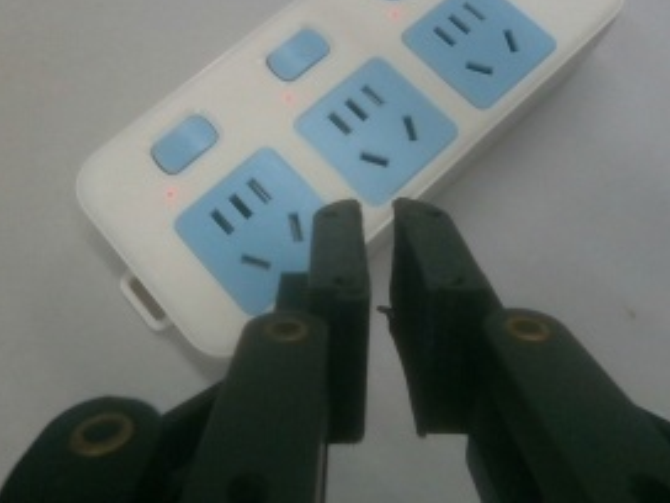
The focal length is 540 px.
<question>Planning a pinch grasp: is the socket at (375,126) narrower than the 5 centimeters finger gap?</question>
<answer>Yes</answer>
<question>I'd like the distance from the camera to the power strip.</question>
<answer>~15.3 centimeters</answer>
